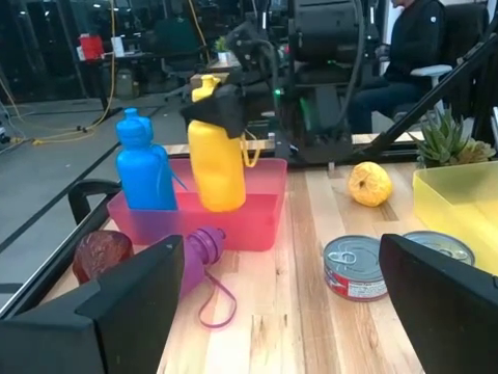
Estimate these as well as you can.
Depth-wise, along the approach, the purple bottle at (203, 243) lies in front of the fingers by 27.0 cm.
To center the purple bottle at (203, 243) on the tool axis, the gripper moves 7.7 cm to the left and 14.7 cm down.
